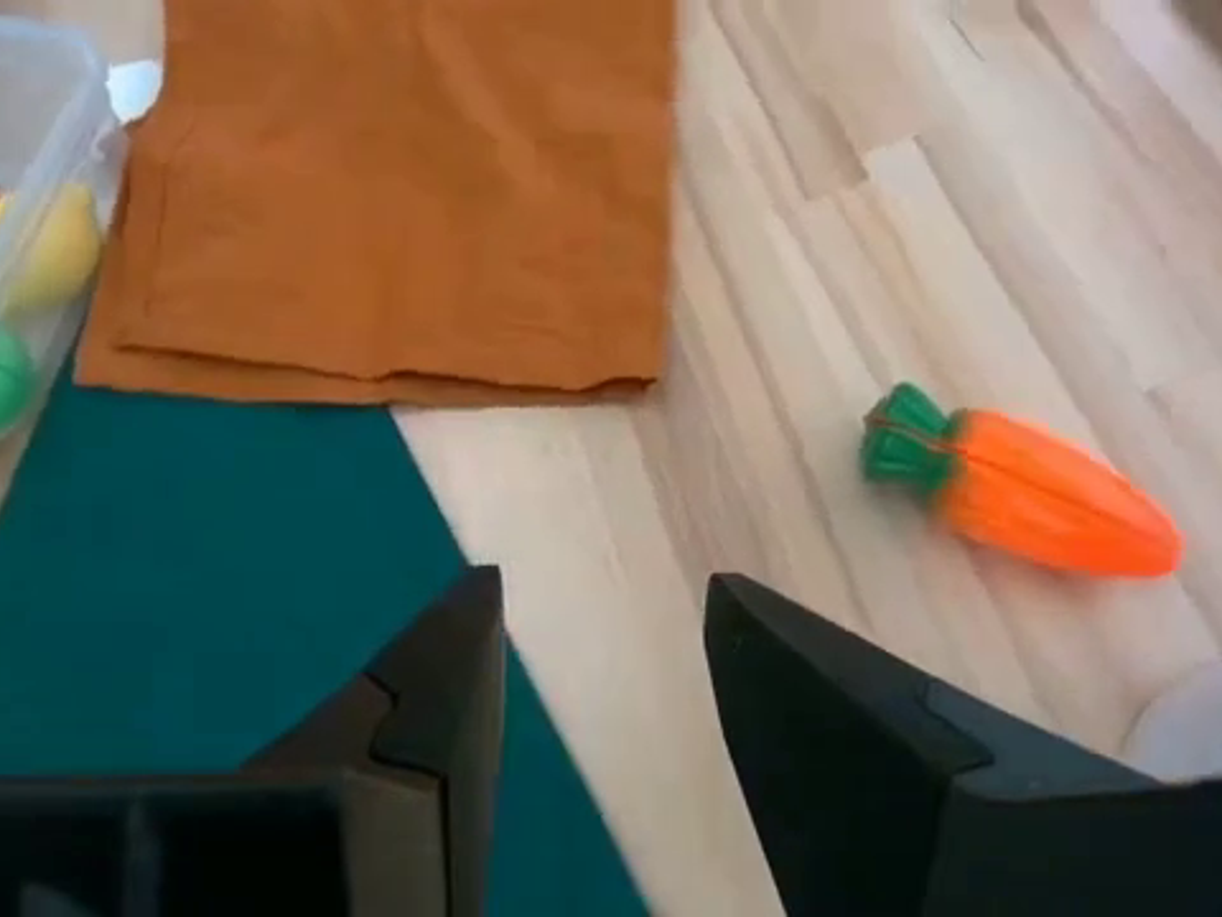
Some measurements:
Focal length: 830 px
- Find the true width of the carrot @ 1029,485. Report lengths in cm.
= 3.9
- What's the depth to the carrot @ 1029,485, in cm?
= 23.9
